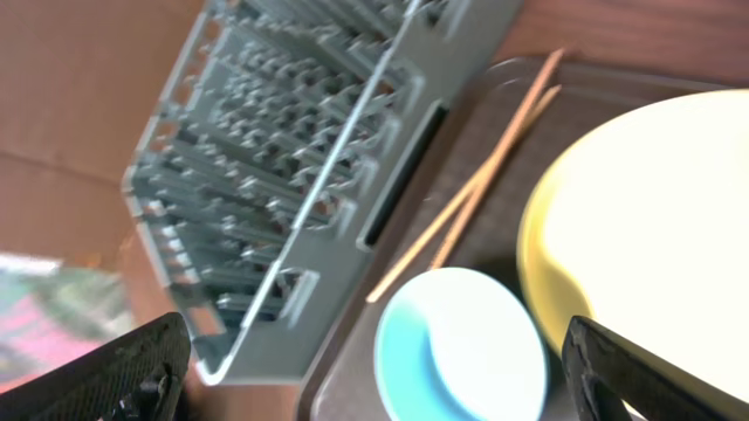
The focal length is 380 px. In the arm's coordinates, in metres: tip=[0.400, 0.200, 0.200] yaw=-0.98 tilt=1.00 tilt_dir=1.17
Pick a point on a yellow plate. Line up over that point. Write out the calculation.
Yellow plate: pixel (633, 243)
Spot straight below the gripper: (576, 349)
Error right in the image ≈ 0.042 m
Error up in the image ≈ 0.061 m
Image right, in the arm's axes = (cos(yaw), sin(yaw)) = (cos(-0.98), sin(-0.98)) = (0.557, -0.830)
Image up, in the arm's axes = (-sin(yaw), cos(yaw)) = (0.830, 0.557)
Move = error right * image right + error up * image up = 0.042 * (0.557, -0.830) + 0.061 * (0.830, 0.557) = (0.074, -0.001) m
Target = tip + move = (0.400, 0.200) + (0.074, -0.001) = (0.474, 0.199) m
Length of the move = sqrt(0.074^2 + (-0.001)^2) = 0.074 m
Lined up already (within 0.02 m)? 0.074 >= 0.02, so no
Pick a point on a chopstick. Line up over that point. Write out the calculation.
Chopstick: pixel (547, 98)
Spot straight below the gripper: (576, 349)
Error right in the image ≈ 0.009 m, ignoring height (the point only appears left of the landing spot because of the viewpoint)
Error up in the image ≈ 0.182 m
Image right, in the arm's axes = (cos(yaw), sin(yaw)) = (cos(-0.98), sin(-0.98)) = (0.557, -0.830)
Image up, in the arm's axes = (-sin(yaw), cos(yaw)) = (0.830, 0.557)
Move = error right * image right + error up * image up = 0.009 * (0.557, -0.830) + 0.182 * (0.830, 0.557) = (0.156, 0.094) m
Target = tip + move = (0.400, 0.200) + (0.156, 0.094) = (0.556, 0.294) m
Length of the move = sqrt(0.156^2 + 0.094^2) = 0.182 m
Lined up already (within 0.02 m)? 0.182 >= 0.02, so no
